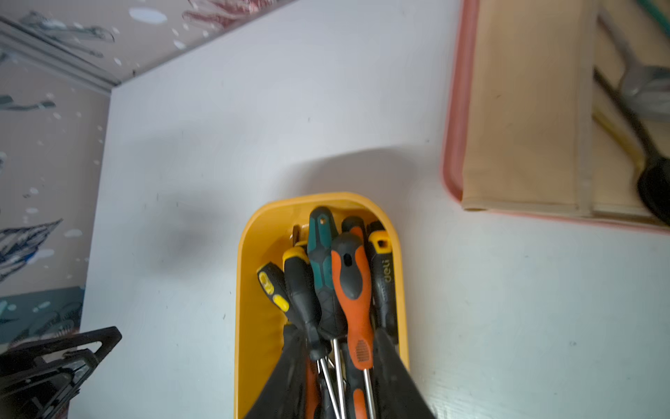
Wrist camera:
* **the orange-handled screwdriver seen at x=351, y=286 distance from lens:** 18.1 centimeters
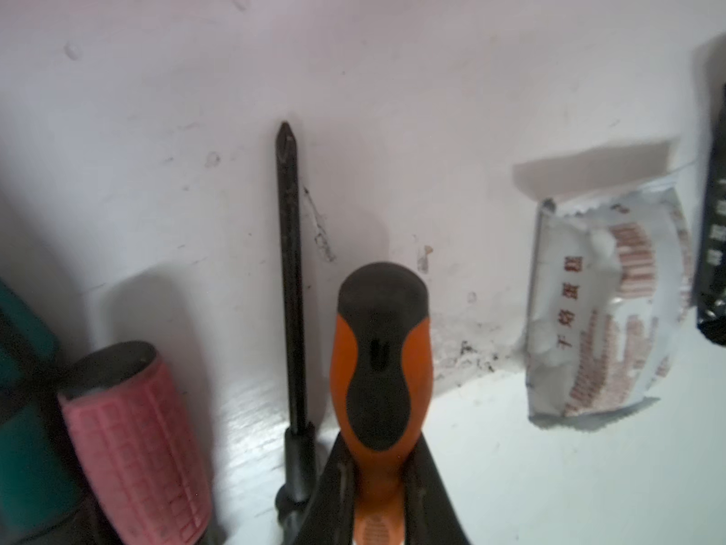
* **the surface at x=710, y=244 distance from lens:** 10.0 centimeters
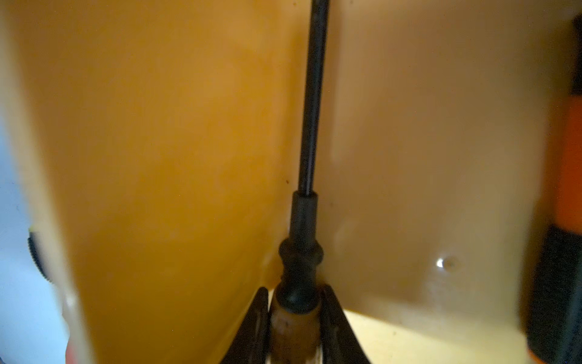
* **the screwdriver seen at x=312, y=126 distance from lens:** 7.3 centimeters
